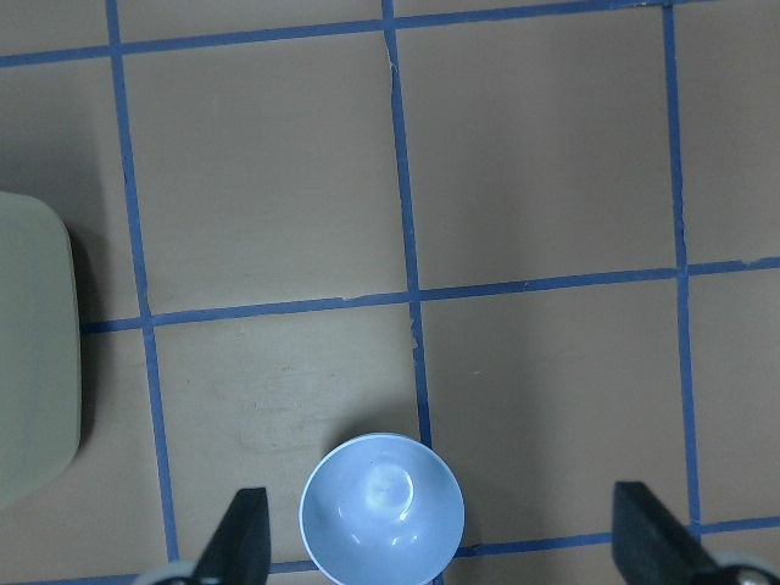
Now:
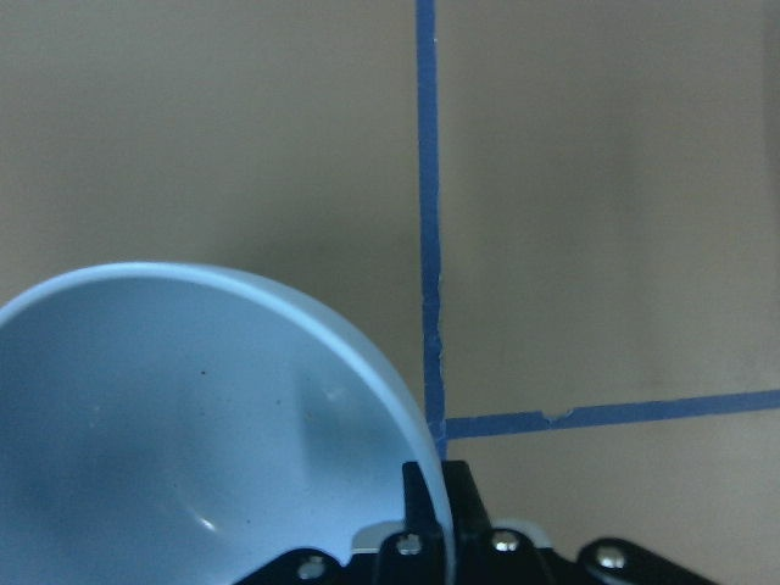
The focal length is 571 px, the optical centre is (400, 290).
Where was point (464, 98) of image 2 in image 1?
[684, 75]
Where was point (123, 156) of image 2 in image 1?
[502, 121]
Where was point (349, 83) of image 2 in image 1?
[619, 73]
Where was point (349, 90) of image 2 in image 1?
[619, 77]
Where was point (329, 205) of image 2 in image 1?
[607, 141]
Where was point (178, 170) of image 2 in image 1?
[529, 127]
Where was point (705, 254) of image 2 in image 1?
out of view
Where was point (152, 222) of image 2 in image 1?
[516, 155]
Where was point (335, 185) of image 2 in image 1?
[610, 130]
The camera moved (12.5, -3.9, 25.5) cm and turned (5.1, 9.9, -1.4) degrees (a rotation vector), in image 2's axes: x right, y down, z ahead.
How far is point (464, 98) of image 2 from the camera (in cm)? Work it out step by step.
In image 1: (684, 75)
Lens distortion: small
With the camera's turn undone = (684, 75) rotated by (-5.1, -9.9, 1.4) degrees = (568, 148)
Shift in x = 568 - 464 = 104 px
Pixels from centre = 568 - 400 = 168 px
Depth = (focal length · move right - pixels from centre · move ahead) / shift = (571 · 12.5 - 168 · 25.5) / 104 = (7137.5 - 4284) / 104 = 2853.5 / 104 = 27.4 cm
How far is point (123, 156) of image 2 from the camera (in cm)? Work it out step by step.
In image 1: (502, 121)
Lens distortion: small
With the camera's turn undone = (502, 121) rotated by (-5.1, -9.9, 1.4) degrees = (404, 179)
Shift in x = 404 - 123 = 281 px
Pixels from centre = 404 - 400 = 4 px
Depth = (focal length · move right - pixels from centre · move ahead) / shift = (571 · 12.5 - 4 · 25.5) / 281 = (7137.5 - 102) / 281 = 7035.5 / 281 = 25.0 cm
